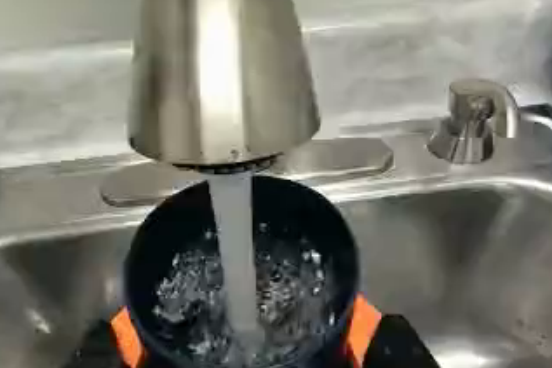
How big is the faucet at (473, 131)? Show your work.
Actual size ≈ 7.1 cm
Opposite edges: (461, 162), (493, 83)
Apparent size = √((493 - 461)² + (162 - 83)²) = 85 px
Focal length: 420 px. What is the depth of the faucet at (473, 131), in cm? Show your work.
Depth = focal length · actual size / apparent size = 420 · 7.1 / 85 = 35.1 cm
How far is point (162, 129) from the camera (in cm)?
10.2
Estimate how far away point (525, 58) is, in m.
0.41
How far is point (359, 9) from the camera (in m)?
0.39
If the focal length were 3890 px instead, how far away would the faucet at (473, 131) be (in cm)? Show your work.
Depth = focal length · actual size / apparent size = 3890 · 7.1 / 85 = 324.9 cm
